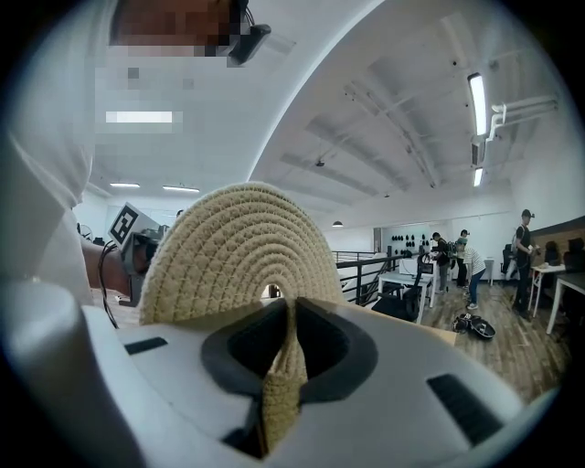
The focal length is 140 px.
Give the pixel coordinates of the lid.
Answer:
(239, 245)

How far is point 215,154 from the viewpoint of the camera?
323.3 centimetres

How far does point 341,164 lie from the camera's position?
372.9 centimetres

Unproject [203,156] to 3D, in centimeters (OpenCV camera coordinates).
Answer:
(-247.8, -210.1, 322.6)

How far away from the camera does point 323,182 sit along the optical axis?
4.982m

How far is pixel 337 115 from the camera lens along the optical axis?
2.042 meters

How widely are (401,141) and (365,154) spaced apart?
1046mm

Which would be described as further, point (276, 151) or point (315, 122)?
point (315, 122)

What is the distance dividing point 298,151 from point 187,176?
13.214 ft

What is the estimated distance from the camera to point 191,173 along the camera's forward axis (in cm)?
394.0

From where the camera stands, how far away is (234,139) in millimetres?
2741

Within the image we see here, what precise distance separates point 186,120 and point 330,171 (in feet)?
13.391

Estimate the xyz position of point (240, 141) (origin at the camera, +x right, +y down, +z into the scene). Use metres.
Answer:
(-1.192, -2.127, 2.816)

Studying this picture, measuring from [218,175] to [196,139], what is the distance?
5.994ft

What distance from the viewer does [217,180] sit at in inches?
181.93

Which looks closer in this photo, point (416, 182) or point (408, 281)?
point (408, 281)

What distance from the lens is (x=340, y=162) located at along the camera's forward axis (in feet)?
11.927

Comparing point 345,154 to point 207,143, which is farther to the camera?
point 345,154
